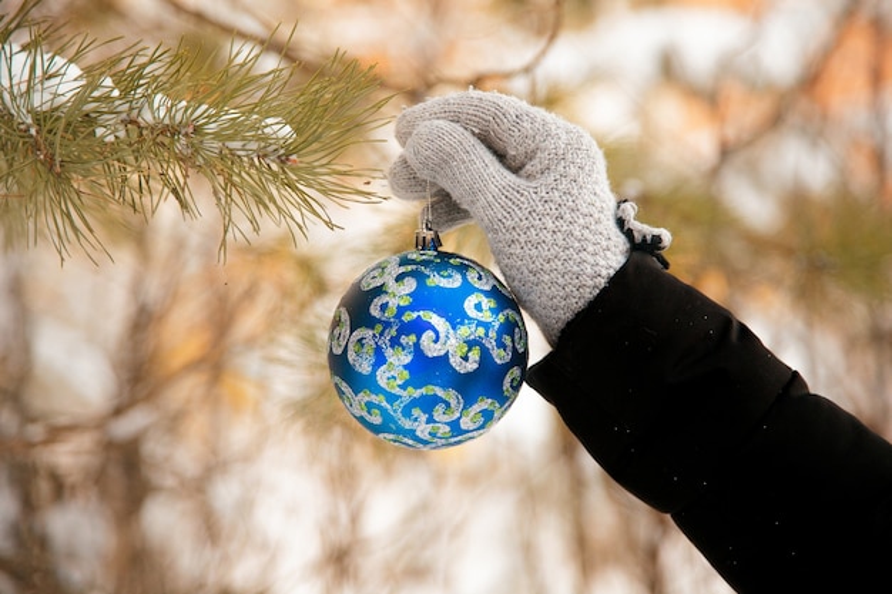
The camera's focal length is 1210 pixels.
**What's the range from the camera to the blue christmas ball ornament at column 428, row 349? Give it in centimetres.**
54.4 cm or so.

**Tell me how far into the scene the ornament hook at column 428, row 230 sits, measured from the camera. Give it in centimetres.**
I'd estimate 59.8 cm.

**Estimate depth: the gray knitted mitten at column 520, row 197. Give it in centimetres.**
Estimated at 56.6 cm.

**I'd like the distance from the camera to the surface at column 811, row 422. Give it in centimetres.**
Depth: 55.0 cm.

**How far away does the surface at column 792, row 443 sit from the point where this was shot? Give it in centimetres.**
54.7 cm, roughly.

